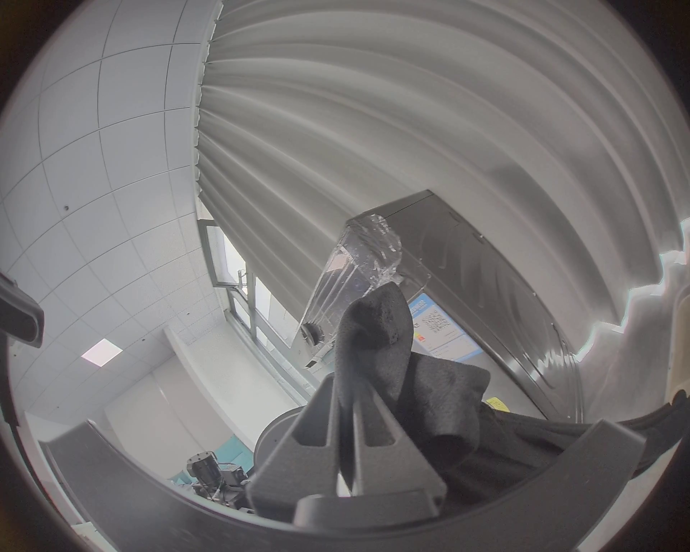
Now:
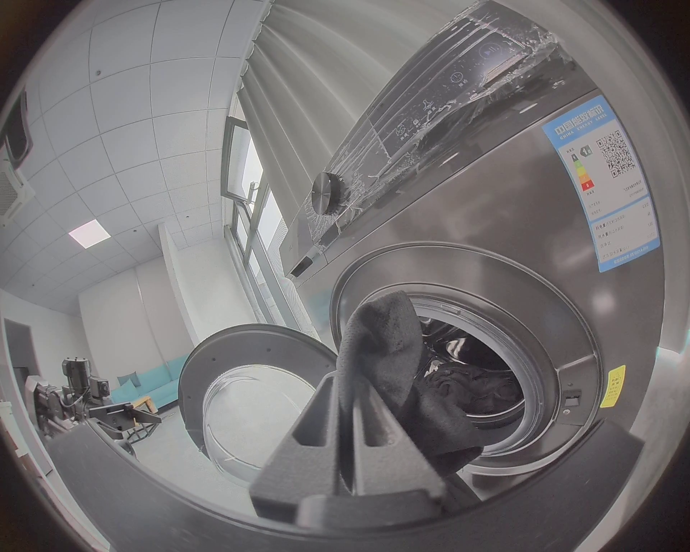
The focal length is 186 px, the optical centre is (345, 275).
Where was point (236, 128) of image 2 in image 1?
[208, 228]
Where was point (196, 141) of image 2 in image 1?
[176, 247]
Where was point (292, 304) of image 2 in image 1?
hidden
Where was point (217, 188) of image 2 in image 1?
[208, 281]
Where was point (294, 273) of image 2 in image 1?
[307, 366]
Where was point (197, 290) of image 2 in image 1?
[217, 377]
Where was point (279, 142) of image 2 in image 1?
[252, 241]
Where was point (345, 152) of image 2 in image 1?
[311, 314]
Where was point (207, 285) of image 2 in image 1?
[225, 370]
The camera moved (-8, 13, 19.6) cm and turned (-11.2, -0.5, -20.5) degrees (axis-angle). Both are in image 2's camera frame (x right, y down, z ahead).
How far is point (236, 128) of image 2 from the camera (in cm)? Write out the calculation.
Match in image 1: (208, 228)
Lens distortion: too large to triangulate
Depth ~ 154.1 cm
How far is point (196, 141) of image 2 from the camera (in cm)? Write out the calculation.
Match in image 1: (176, 247)
Lens distortion: too large to triangulate
Depth ~ 147.4 cm
